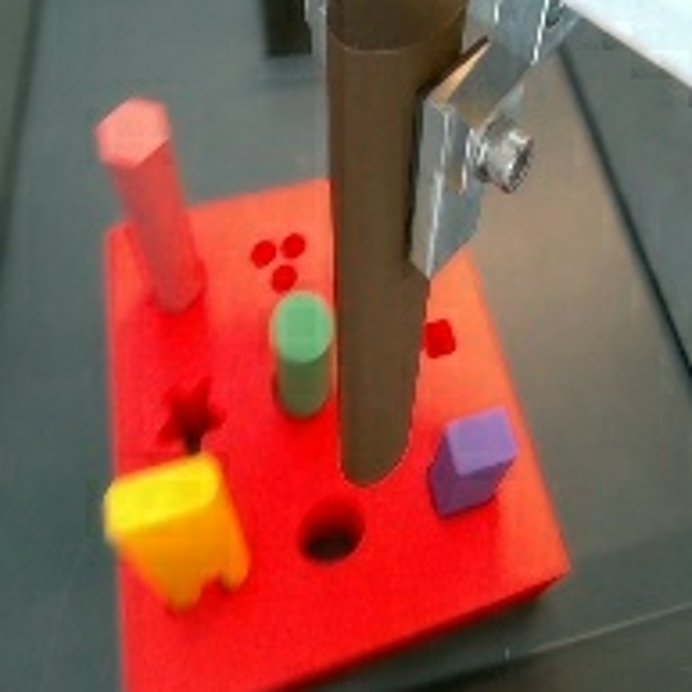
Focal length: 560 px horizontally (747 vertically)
The Euclidean distance from the surface at (507,564) to the surface at (285,267) measures 18.9 cm.
The surface at (467,475) and the surface at (249,604) sit about 12.1 cm from each other.
Looking through the camera, the surface at (37,482) is about 35.9 cm away.
The camera depth at the surface at (507,564) is 30.1 cm.
The distance from the camera to the surface at (668,155) comes out to 43.9 cm.
Measured from the camera, the surface at (285,267) is 36.5 cm away.
